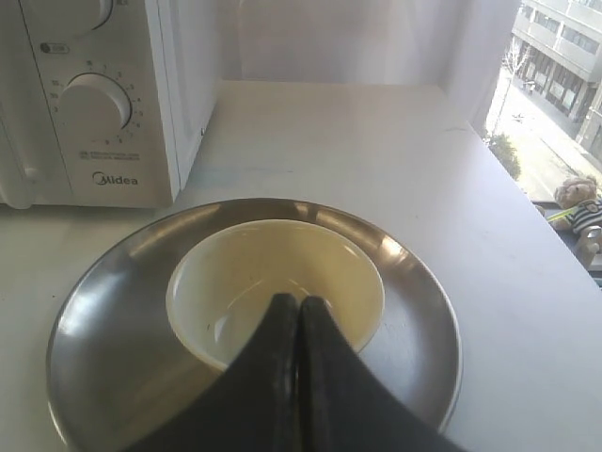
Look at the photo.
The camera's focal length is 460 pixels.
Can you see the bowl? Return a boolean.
true

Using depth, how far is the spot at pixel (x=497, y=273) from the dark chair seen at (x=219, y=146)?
not in view

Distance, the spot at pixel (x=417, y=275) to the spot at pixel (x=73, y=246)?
approximately 27.4 cm

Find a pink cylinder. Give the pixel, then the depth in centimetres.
not in view

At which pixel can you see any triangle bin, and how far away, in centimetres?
triangle bin not visible

